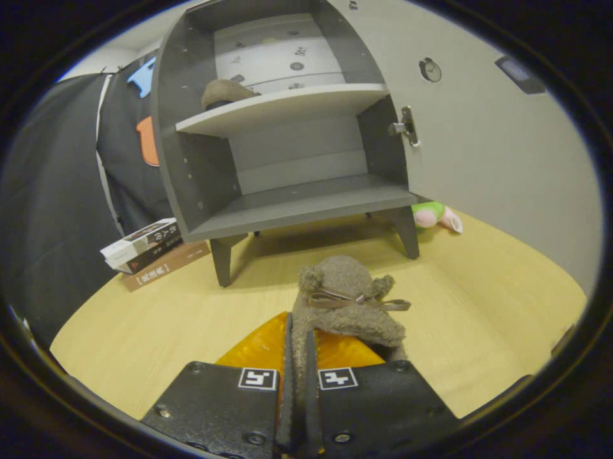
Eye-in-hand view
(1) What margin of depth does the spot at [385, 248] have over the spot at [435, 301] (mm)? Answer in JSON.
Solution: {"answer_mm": 151}
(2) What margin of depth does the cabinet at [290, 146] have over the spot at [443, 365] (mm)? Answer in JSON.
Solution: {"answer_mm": 349}
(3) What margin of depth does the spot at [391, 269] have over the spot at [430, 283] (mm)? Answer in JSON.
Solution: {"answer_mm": 52}
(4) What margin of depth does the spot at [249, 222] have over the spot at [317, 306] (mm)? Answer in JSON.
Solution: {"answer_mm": 140}
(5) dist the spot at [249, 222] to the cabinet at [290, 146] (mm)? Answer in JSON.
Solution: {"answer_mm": 302}
